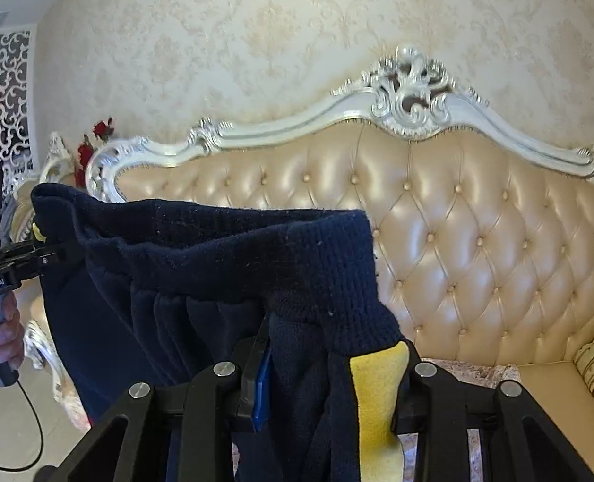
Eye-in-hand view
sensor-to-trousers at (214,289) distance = 11.4cm
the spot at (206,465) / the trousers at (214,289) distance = 7.5cm
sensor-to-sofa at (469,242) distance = 61.0cm
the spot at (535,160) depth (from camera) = 59.8cm
